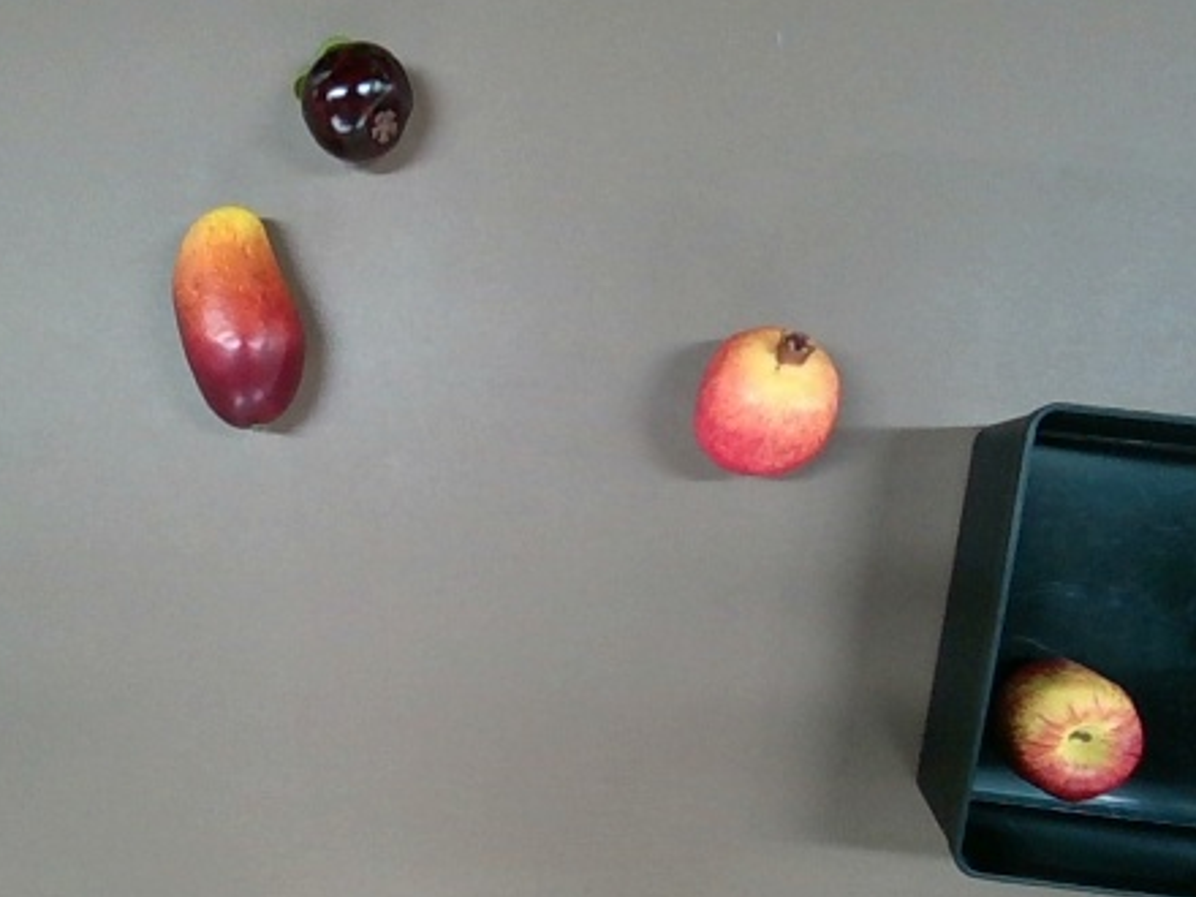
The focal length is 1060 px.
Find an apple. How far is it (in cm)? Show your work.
Position in the image: (773, 387)
Opposite edges: (766, 327), (766, 474)
Apparent size = 474 - 327 = 147 px
Physical size: about 7.6 cm
Depth = focal length * physical size / apparent size = 1060 * 7.6 / 147 = 54.8 cm
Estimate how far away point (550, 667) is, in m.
0.642
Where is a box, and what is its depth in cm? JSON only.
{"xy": [1129, 542], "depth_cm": 60.4}
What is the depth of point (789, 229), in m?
0.594
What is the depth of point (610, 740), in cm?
64.6
